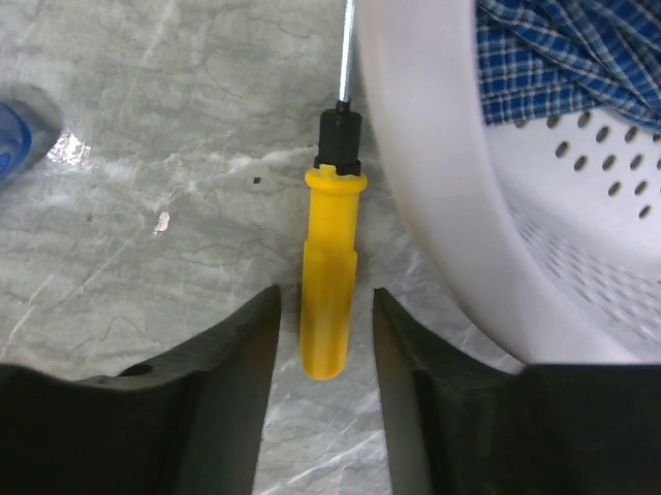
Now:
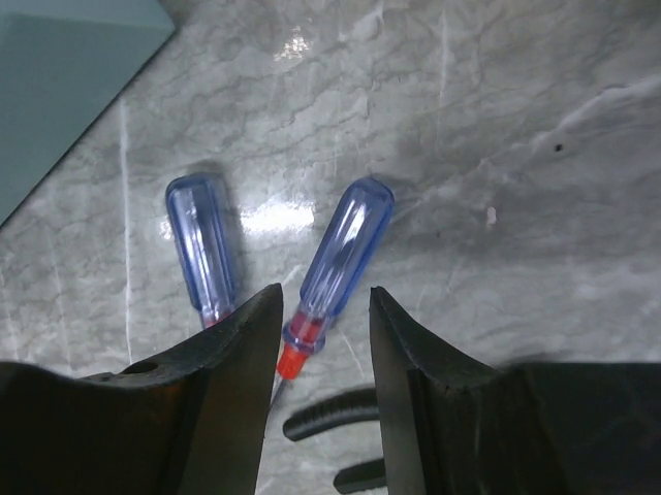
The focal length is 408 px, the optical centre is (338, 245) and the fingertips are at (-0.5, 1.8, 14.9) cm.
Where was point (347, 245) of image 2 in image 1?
out of view
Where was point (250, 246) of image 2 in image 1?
out of view
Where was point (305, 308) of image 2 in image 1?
out of view
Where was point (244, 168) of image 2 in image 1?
out of view
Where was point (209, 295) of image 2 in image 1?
out of view
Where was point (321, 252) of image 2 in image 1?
out of view
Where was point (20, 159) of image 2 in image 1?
out of view
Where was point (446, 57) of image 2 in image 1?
[170, 10]
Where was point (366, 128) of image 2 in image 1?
[25, 32]
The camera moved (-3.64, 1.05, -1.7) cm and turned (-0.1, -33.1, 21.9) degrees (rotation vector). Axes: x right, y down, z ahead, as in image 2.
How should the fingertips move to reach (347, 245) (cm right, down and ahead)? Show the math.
In image 1: out of view, so can't triangulate
Depth by eye ≈ 15.7 cm
Right of the camera = (x - centre x) · depth / focal length = (347 - 338) · 15.7 / 408 = 0.3 cm
Down from the camera = (y - centre y) · depth / focal length = (245 - 245) · 15.7 / 408 = 0.0 cm
From the fingertips = (right, down, depth) - fingertips = (0.3, 0.0, 15.7) - (-0.5, 1.8, 14.9) = (0.8, -1.8, 0.8) cm
Between the fingers? no
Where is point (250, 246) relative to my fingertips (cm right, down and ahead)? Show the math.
In image 1: out of view, so can't triangulate
Depth by eye ≈ 18.3 cm
Right of the camera = (x - centre x) · depth / focal length = (250 - 338) · 18.3 / 408 = -3.9 cm
Down from the camera = (y - centre y) · depth / focal length = (246 - 245) · 18.3 / 408 = 0.0 cm
From the fingertips = (right, down, depth) - fingertips = (-3.9, 0.0, 18.3) - (-0.5, 1.8, 14.9) = (-3.4, -1.8, 3.4) cm
Between the fingers? no
